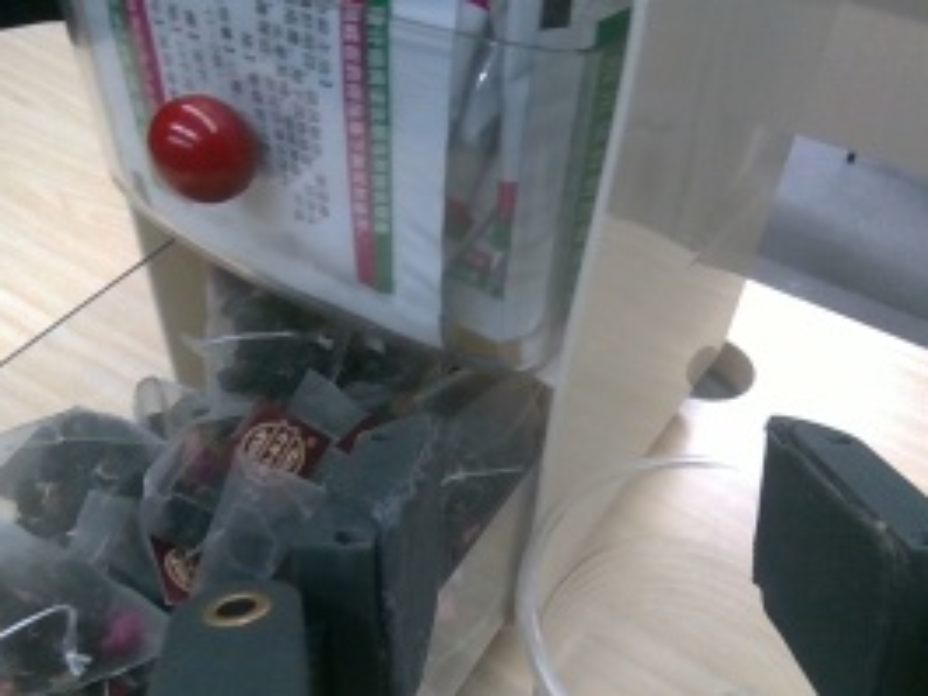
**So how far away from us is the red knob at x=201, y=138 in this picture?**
About 4.8 inches

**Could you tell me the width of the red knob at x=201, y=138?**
About 0.6 inches

